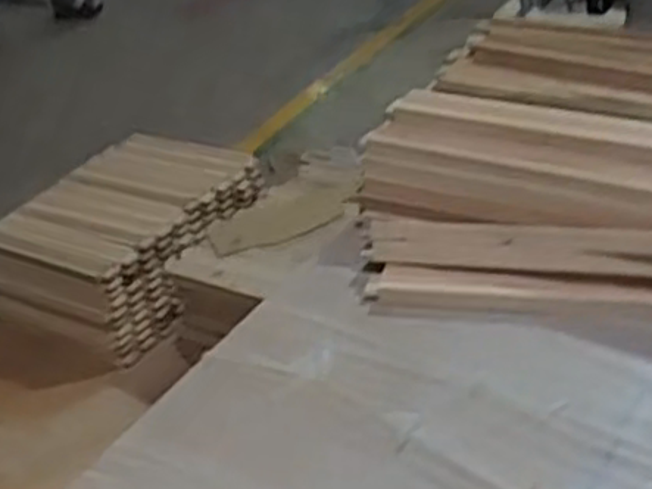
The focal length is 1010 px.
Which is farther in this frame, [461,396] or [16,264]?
[16,264]

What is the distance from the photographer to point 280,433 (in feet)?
3.41

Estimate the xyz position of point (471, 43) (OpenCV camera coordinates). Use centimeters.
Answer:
(21.6, -29.8, 149.3)

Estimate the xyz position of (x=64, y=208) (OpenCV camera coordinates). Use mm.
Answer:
(-614, -85, 2403)

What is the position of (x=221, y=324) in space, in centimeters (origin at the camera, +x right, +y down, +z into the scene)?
(-22.0, 16.9, 214.3)

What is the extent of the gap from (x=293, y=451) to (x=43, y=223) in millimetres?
1501

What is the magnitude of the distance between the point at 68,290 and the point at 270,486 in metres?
1.40

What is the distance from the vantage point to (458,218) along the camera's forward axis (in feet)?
4.05

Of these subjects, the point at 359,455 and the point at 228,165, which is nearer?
the point at 359,455

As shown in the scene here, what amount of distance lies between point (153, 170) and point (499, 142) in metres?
1.40

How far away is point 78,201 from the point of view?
95.10 inches

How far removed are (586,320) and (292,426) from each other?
33.9cm

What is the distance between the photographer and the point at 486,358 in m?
1.08

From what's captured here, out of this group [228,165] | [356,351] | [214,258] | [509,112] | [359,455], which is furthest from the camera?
[228,165]

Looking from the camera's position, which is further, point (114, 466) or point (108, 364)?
point (108, 364)

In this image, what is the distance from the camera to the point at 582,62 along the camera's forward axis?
133.1cm

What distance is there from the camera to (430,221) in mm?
1259

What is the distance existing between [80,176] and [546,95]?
1488 millimetres

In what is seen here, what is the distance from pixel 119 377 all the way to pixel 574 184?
54.05 inches

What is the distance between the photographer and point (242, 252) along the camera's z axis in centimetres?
217.1

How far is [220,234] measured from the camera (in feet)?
7.46

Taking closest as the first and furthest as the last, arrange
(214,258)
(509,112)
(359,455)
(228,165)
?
(359,455) → (509,112) → (214,258) → (228,165)

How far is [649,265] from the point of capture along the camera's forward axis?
1.10 m
